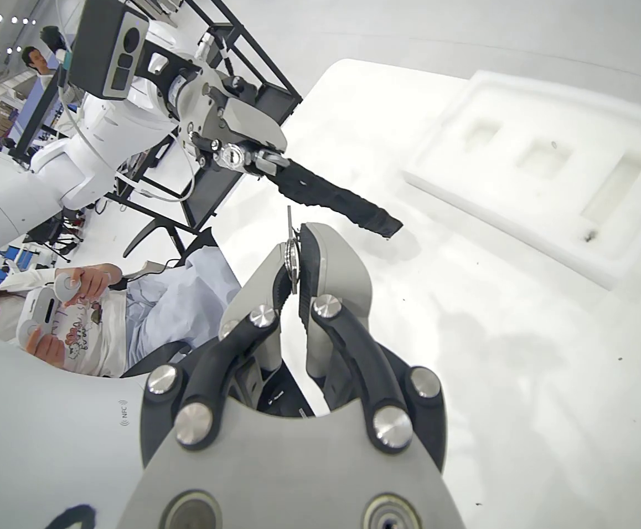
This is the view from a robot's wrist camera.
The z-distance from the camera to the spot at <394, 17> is 137.1 cm.
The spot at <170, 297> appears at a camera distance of 72.1 cm.
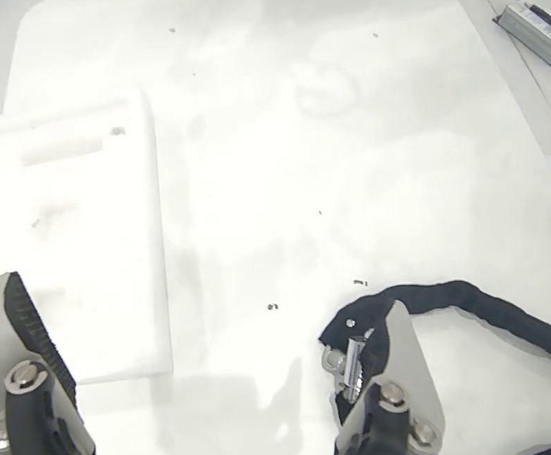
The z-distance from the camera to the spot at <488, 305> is 28.5 cm.
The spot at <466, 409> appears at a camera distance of 26.8 cm.
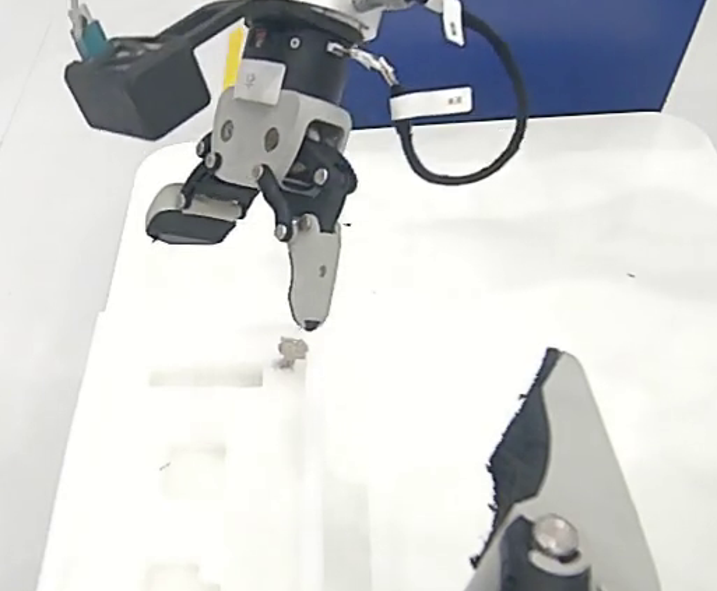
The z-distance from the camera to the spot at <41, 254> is 144.8 cm.
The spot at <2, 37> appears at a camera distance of 201.2 cm.
